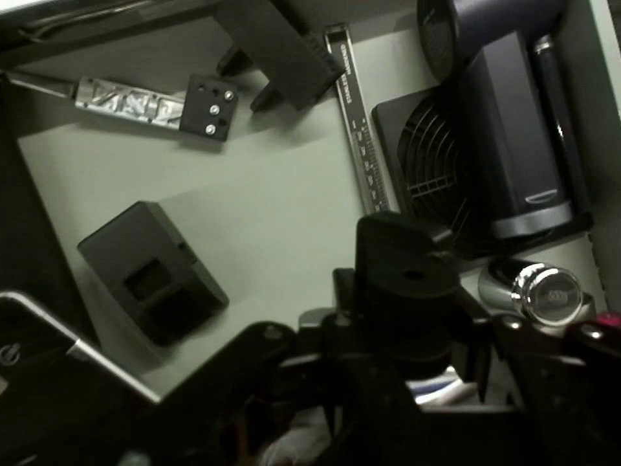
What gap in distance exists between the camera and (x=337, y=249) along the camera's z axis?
0.326m

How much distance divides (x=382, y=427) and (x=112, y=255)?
0.735 ft

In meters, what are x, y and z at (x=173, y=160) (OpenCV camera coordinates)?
(-0.090, -0.048, 0.313)

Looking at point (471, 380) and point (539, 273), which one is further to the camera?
point (539, 273)

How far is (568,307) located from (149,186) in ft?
0.899

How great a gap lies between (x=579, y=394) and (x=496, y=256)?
249mm

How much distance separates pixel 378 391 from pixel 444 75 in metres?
0.257

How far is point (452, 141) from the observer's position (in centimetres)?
31.9

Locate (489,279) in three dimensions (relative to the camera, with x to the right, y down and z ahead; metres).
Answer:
(0.122, 0.032, 0.325)

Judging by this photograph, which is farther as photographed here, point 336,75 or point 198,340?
point 198,340

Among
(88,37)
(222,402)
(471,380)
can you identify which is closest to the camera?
(222,402)

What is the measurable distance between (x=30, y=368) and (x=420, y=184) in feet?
0.866

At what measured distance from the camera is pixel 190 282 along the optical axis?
0.899 ft

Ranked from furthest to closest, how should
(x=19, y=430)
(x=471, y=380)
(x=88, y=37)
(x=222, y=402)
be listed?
(x=88, y=37)
(x=19, y=430)
(x=471, y=380)
(x=222, y=402)

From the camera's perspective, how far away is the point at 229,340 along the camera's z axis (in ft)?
0.377

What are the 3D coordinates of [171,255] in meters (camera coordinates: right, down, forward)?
(-0.080, 0.013, 0.270)

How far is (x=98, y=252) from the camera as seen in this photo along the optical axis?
0.265 m

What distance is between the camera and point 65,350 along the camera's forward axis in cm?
27.4

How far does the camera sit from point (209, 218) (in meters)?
0.317

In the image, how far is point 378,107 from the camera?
317 mm

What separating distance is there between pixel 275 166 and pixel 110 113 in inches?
4.23

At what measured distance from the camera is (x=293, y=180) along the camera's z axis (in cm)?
32.1

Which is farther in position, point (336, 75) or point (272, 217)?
point (272, 217)
